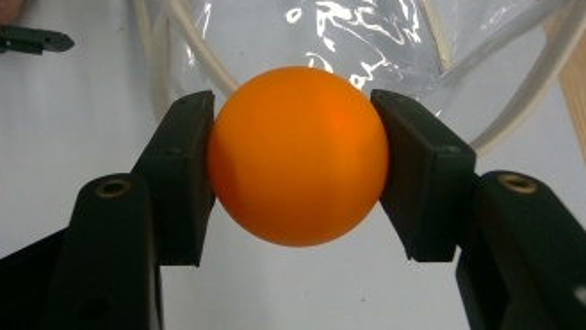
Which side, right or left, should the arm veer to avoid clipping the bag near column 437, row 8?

left

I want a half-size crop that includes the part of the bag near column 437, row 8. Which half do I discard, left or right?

left

